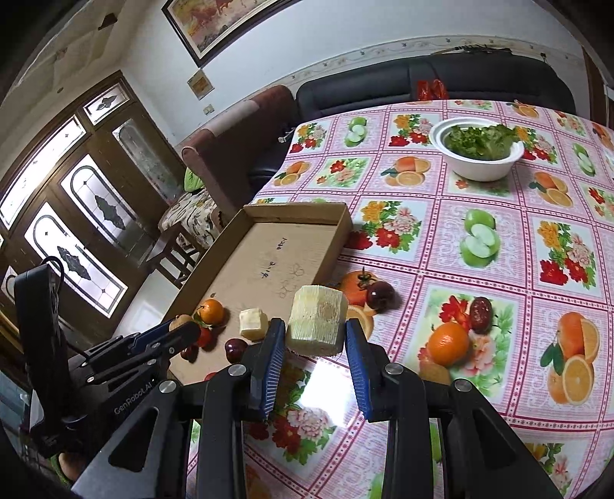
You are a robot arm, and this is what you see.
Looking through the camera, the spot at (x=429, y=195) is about 28.8 cm away.
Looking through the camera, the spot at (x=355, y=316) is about 23.2 cm away.
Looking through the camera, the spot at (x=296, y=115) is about 147.6 cm away.
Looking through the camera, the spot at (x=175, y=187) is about 280.6 cm away.
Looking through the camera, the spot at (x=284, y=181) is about 46.9 cm away.
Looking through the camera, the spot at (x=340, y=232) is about 27.6 cm away.
